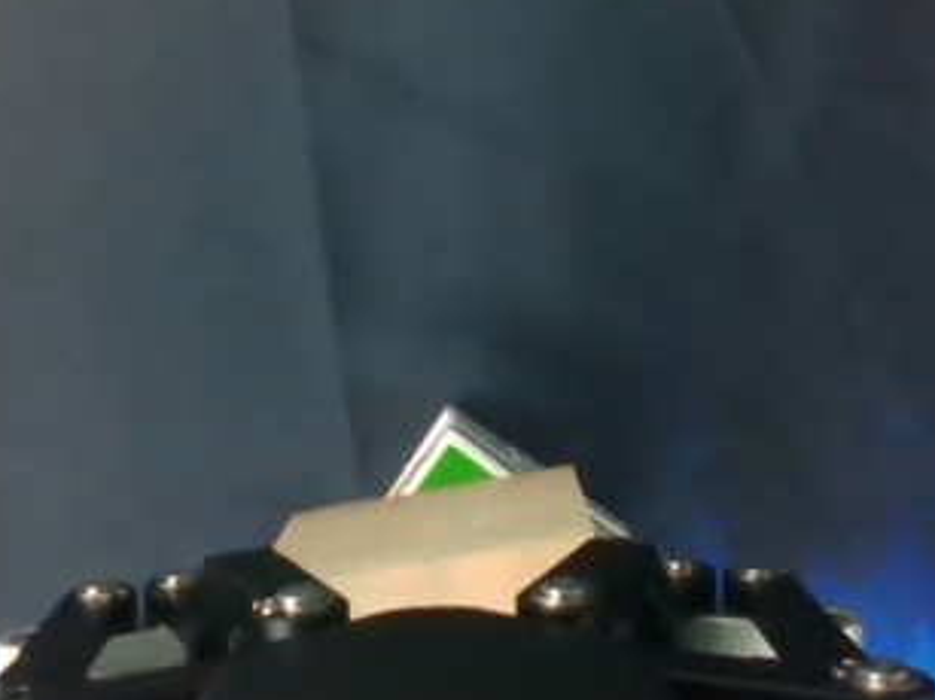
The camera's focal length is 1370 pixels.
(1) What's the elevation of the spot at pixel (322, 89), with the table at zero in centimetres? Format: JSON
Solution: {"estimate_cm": 0.0}
